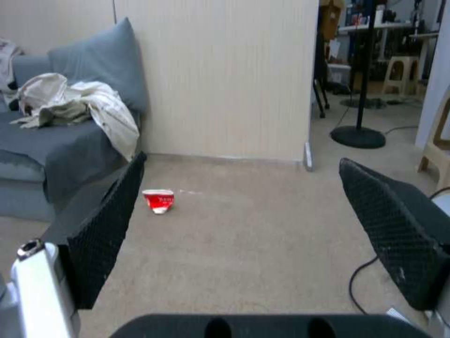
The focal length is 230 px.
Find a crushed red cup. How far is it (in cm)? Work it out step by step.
Location: (160, 200)
Opposite edges: (146, 202), (173, 202)
Size in pixels = 173 - 146 = 27 px
Physical size ≈ 13.2 cm
Depth = focal length × physical size / size in pixels = 230 × 13.2 / 27 = 112.4 cm
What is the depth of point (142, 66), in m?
1.564
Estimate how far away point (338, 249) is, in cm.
86.6
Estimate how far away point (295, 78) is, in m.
1.395
